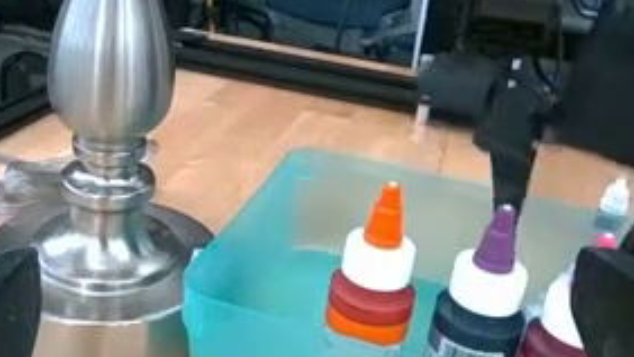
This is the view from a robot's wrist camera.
[request] What's the depth to the surface at <3, 245>? No need to be exact.
[reply] 14 inches
[request] From the viewpoint of this shot, is the surface at <574, 232> under 7.4 inches away?
[reply] no
[request] Find the depth of the surface at <23, 32>. No need to be exact.
[reply] 136 inches
[request] Depth of the surface at <16, 21> from the viewer? No need to be exact.
[reply] 137 inches
[request] Less than 22 inches from the camera: is that where the surface at <363, 349> is?
[reply] yes
[request] If I drew a straight line from the surface at <21, 142> to the surface at <3, 245>, how long would it be? No need to be exact.
[reply] 9 inches
[request] Order the surface at <196, 72> and the surface at <21, 142> by distance to the camera: which is closest?
[reply] the surface at <21, 142>
